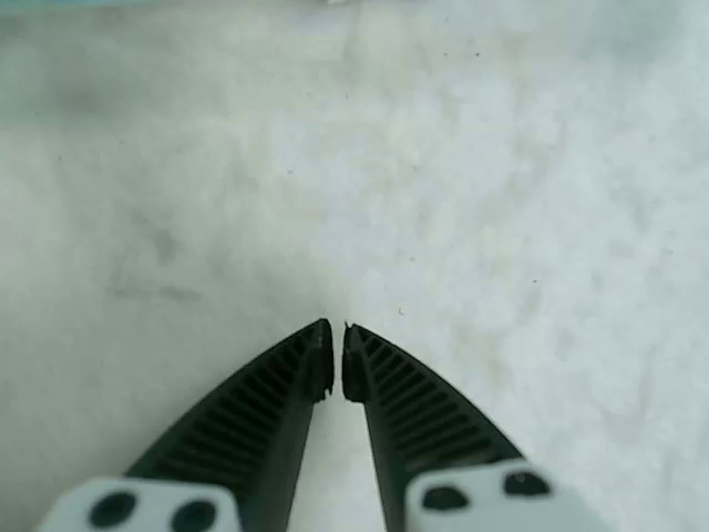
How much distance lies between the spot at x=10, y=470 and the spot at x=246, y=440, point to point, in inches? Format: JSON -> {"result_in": 3.8}
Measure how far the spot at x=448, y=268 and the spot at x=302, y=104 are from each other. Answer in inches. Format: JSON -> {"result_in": 3.1}
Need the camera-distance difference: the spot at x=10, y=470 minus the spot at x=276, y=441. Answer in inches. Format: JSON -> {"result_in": 1.9}
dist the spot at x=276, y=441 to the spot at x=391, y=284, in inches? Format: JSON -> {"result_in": 3.7}
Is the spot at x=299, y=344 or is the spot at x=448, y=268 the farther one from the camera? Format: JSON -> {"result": "spot at x=448, y=268"}
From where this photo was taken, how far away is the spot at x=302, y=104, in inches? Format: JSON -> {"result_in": 6.8}
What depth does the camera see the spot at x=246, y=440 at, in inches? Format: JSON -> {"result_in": 3.6}
